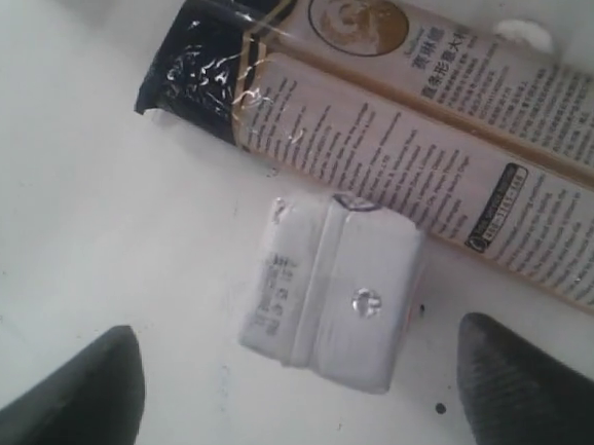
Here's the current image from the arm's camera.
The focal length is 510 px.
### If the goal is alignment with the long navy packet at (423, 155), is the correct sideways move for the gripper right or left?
Right.

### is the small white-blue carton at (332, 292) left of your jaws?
No.

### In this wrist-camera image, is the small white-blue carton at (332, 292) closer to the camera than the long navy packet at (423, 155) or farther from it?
Closer.

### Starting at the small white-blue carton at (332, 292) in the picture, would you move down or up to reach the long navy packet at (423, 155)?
Up.

